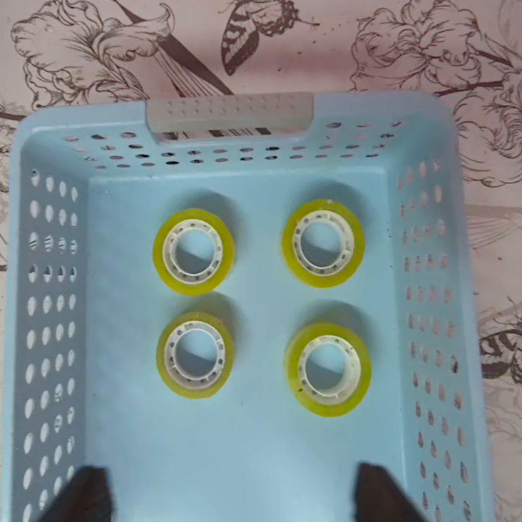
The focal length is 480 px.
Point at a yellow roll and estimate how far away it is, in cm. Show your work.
Position in the image: (335, 401)
Edge pixels: (285, 370), (370, 370)
Size in the image = 370 - 285 = 85 px
Actual size ≈ 4.8 cm
Depth = focal length × actual size / size in the image = 480 × 4.8 / 85 = 27.1 cm
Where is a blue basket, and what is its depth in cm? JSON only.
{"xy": [230, 469], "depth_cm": 28.7}
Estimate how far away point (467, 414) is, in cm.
21.2
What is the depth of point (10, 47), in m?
0.326
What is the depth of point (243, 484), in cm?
28.6
